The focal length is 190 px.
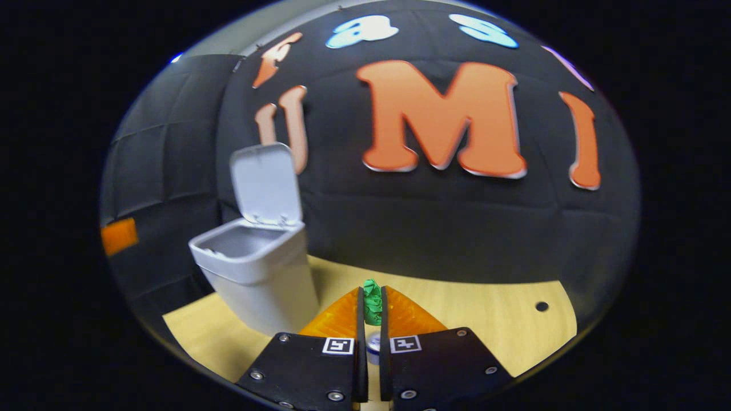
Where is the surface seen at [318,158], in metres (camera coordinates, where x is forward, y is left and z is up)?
(0.462, 0.132, 0.160)

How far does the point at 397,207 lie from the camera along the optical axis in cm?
48.2

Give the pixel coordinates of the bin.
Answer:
[257,274]

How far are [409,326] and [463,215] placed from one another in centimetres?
43.4

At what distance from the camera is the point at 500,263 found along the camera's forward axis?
468mm

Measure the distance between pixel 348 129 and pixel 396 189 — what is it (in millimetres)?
221

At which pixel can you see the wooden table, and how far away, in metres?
(491, 319), 0.336 metres

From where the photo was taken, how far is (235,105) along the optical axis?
0.365 m

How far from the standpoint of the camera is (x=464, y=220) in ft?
1.440

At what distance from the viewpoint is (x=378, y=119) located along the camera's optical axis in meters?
0.381

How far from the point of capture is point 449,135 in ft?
1.140

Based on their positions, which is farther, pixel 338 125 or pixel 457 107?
pixel 338 125

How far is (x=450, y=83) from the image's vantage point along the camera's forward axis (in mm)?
283

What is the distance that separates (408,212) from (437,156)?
183mm

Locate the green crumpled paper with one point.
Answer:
(373, 301)

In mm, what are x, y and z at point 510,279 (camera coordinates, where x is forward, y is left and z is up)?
(477, -546, -296)

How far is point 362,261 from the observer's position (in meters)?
0.595

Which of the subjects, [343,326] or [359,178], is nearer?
[343,326]

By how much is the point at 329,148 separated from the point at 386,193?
0.678ft
